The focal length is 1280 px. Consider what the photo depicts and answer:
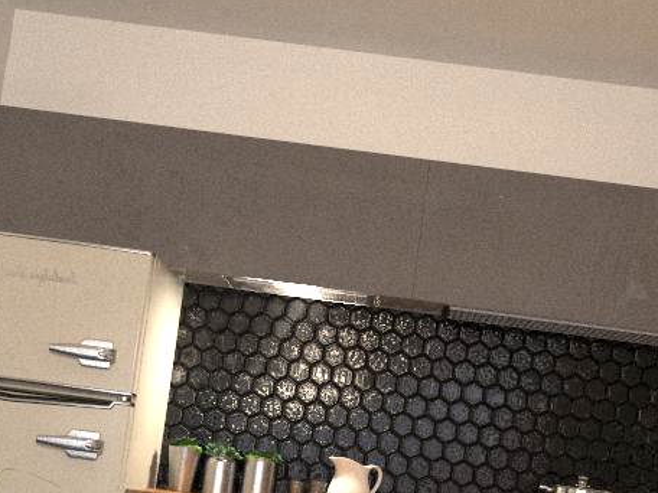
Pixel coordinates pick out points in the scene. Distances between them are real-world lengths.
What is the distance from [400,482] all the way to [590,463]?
29.6 inches

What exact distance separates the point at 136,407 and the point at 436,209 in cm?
132

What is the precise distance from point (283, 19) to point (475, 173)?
37.6 inches

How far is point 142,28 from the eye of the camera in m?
5.34

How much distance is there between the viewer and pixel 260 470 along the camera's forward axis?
4.82 meters

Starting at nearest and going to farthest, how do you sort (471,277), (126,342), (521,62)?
(126,342) → (471,277) → (521,62)

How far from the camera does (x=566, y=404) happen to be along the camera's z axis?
4.98m

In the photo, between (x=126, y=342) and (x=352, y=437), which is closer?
(x=126, y=342)

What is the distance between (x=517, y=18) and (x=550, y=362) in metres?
1.32

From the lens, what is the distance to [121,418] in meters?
4.35

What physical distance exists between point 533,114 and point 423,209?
0.59 metres

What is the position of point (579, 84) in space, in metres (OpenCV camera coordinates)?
(1.00, -0.64, 5.23)

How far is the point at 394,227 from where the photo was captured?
479 cm

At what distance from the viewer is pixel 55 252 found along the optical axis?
14.6 feet

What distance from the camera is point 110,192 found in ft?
15.9

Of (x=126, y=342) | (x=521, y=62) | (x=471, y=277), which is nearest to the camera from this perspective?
(x=126, y=342)

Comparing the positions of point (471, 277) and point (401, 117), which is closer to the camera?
point (471, 277)

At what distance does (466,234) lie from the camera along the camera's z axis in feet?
15.7

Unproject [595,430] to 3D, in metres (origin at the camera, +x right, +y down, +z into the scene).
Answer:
(1.05, 0.72, 4.96)

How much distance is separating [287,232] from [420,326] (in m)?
0.68

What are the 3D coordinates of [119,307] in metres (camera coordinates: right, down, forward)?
(-0.72, 0.21, 4.42)

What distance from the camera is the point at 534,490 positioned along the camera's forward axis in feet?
16.1

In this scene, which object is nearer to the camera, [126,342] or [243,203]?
[126,342]
